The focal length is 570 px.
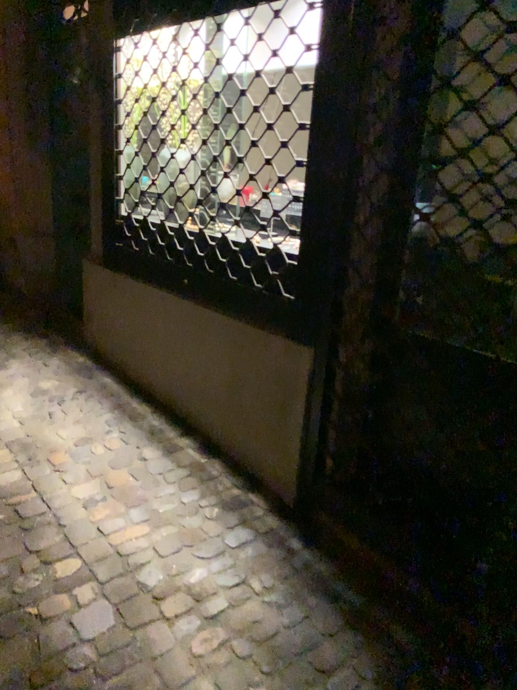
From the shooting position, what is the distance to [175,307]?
2723mm

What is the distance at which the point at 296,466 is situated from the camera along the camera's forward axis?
218 cm

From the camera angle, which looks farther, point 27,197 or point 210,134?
point 27,197

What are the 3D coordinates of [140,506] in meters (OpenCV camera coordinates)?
(-0.44, 0.63, 2.12)

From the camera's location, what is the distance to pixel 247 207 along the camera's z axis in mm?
2240

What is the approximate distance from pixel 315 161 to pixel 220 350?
36.3 inches

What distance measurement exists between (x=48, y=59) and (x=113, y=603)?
145 inches

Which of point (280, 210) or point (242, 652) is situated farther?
point (280, 210)

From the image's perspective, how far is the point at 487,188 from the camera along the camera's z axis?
1467mm

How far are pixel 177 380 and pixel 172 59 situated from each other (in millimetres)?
1453

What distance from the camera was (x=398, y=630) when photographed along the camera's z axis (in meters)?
1.69

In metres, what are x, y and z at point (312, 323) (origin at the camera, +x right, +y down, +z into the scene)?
(0.20, -0.05, 2.04)

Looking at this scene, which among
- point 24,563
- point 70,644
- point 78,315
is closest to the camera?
point 70,644

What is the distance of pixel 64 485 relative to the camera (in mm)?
2199

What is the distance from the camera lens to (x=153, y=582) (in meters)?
1.78

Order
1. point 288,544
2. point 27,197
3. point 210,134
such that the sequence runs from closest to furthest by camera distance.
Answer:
point 288,544, point 210,134, point 27,197

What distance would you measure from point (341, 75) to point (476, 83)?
17.7 inches

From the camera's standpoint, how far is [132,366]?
3.13 meters

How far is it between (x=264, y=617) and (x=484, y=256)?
1.21m

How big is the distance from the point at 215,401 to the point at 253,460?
328mm

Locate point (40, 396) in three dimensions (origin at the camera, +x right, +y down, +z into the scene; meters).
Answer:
(-1.09, 0.30, 2.86)

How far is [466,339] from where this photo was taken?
64.1 inches

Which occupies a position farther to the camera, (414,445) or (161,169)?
(161,169)
